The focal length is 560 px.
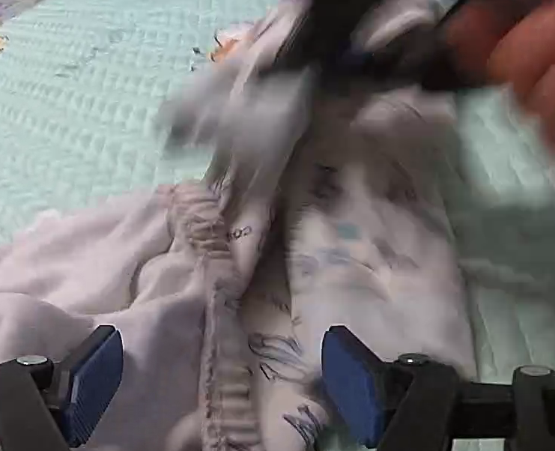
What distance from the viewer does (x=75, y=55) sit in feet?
1.927

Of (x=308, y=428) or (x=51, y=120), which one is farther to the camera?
(x=51, y=120)

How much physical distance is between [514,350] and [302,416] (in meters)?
0.091

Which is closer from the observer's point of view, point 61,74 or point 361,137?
point 361,137

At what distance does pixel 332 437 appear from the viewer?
0.184 metres

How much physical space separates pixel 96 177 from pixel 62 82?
214mm

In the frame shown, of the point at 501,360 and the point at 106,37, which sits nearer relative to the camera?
the point at 501,360

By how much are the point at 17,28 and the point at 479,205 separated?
2.556ft

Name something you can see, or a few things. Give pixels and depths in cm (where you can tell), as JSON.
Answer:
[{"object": "bed", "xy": [51, 112], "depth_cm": 47.8}, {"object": "bedspread", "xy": [4, 112], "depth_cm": 51.4}, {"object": "printed garment", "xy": [230, 278]}]

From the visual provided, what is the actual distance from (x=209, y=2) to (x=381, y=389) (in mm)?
578

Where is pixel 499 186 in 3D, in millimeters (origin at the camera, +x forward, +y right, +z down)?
(275, 116, -19)

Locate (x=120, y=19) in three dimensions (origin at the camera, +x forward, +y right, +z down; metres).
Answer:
(0.644, -0.194, -0.258)

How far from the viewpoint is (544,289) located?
0.223 meters

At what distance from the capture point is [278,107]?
232 mm

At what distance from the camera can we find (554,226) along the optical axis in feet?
0.810

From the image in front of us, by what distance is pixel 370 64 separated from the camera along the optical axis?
225 millimetres

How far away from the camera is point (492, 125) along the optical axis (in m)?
0.313

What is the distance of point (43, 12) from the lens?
0.795 metres
